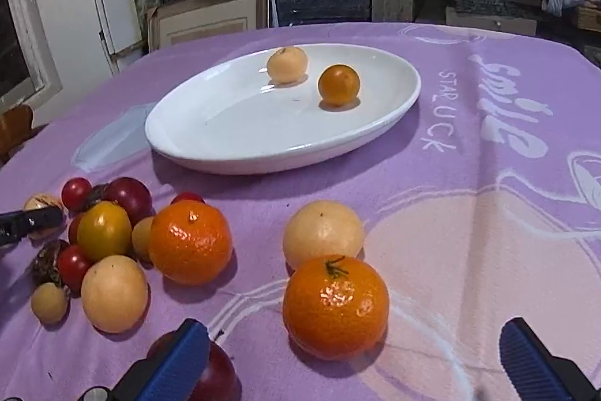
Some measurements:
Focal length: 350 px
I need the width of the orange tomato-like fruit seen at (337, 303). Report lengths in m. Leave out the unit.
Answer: 0.044
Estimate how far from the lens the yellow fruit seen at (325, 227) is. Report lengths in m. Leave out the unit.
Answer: 0.177
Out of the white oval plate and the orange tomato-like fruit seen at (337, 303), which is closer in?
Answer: orange tomato-like fruit
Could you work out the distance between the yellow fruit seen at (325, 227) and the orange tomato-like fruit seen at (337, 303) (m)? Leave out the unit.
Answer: 0.051
